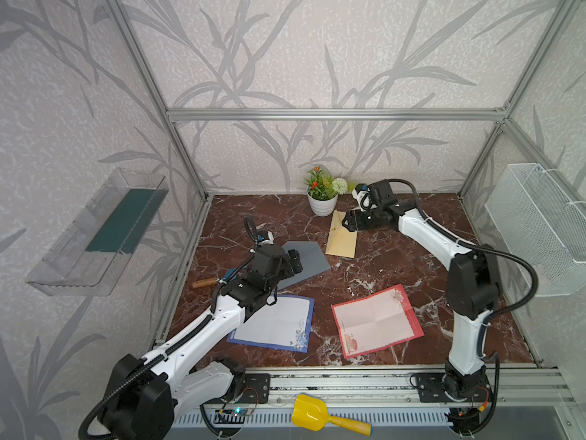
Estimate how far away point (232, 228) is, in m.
1.11
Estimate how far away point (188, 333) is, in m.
0.47
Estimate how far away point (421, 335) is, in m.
0.80
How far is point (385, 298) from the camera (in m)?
0.90
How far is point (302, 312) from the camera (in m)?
0.89
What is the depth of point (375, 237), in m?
1.08
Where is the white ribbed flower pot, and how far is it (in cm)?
(326, 208), 109.6 cm
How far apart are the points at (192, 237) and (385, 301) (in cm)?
80.2
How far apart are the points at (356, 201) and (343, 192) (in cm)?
20.1
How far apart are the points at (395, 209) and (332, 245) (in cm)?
42.0
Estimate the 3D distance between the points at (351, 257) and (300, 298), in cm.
24.5
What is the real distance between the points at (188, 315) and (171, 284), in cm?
18.4
